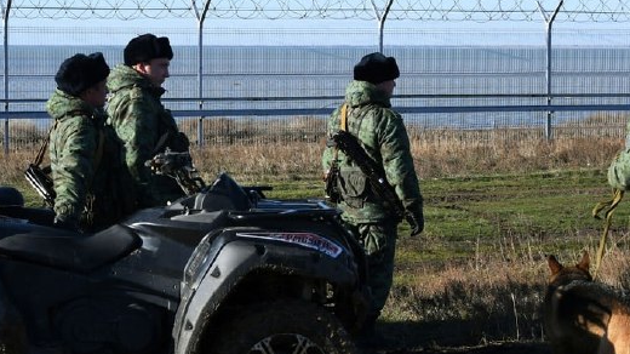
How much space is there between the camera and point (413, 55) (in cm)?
3114

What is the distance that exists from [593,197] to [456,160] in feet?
10.5

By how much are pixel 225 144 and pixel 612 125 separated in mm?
6476

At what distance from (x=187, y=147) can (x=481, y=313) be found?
87.0 inches

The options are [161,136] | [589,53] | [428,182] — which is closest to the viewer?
[161,136]

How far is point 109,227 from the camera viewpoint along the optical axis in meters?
6.68

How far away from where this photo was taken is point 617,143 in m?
20.4

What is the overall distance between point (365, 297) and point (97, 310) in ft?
4.17

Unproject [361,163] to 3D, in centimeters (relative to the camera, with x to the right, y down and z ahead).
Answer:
(29, -9, 872)

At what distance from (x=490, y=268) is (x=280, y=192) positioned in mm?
6184

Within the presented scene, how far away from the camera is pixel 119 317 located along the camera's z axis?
620cm

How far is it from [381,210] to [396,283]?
6.70 feet

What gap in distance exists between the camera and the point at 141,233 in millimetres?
6333

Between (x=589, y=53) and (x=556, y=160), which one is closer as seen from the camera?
(x=556, y=160)

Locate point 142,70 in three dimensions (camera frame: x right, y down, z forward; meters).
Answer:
(-1.06, -0.65, 8.57)

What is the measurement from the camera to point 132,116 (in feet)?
27.4

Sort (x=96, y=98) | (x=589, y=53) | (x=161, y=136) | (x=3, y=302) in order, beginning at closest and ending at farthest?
(x=3, y=302) → (x=96, y=98) → (x=161, y=136) → (x=589, y=53)

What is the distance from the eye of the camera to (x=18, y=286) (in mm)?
6142

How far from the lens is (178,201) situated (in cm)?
650

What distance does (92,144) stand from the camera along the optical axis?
7021 millimetres

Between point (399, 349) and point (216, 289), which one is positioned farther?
point (399, 349)

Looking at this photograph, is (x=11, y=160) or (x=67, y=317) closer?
(x=67, y=317)

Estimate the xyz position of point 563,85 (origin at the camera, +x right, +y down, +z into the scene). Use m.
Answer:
(6.64, -2.44, 37.58)
